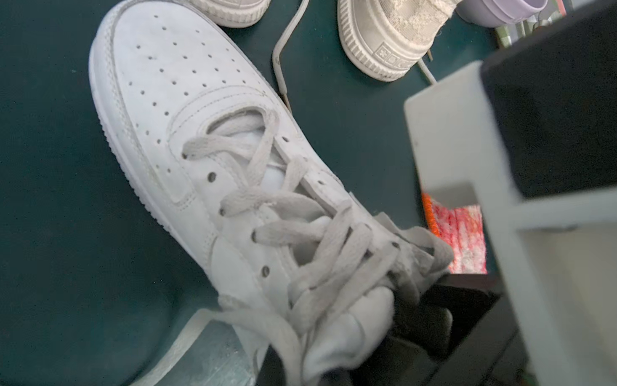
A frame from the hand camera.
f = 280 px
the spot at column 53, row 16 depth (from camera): 14.9 cm
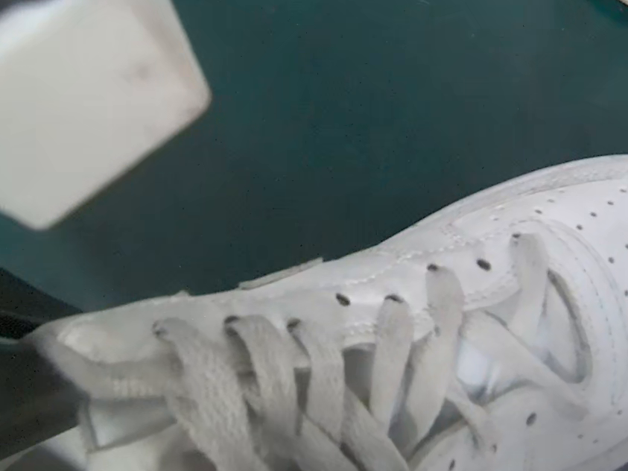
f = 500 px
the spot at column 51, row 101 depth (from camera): 4.5 cm
